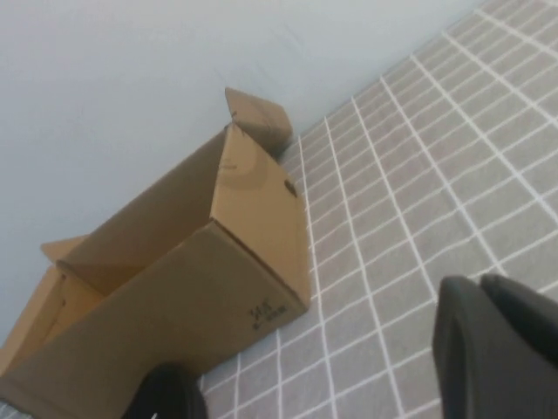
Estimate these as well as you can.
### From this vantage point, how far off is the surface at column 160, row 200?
roughly 0.642 m

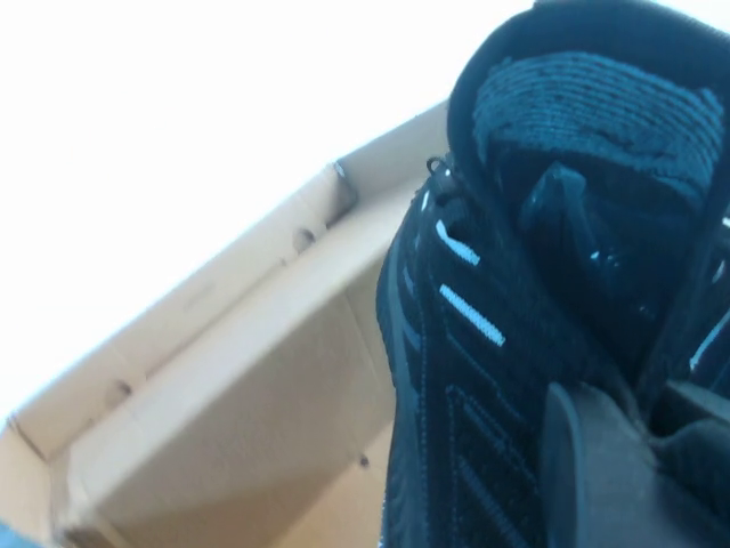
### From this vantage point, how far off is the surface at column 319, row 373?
roughly 0.391 m

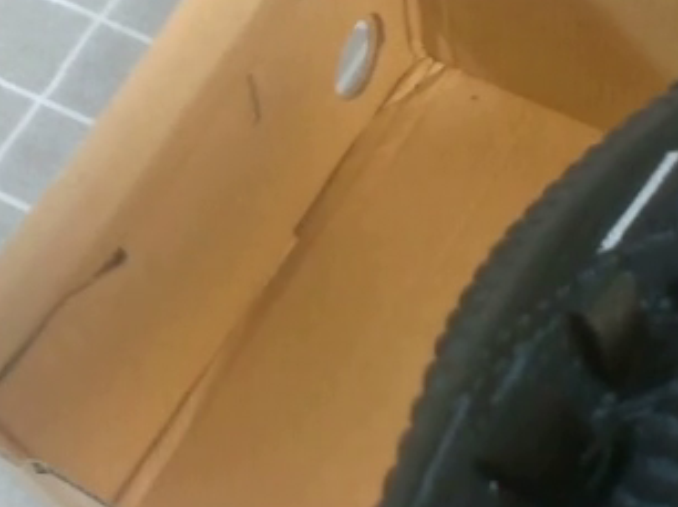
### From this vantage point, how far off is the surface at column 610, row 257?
roughly 0.139 m

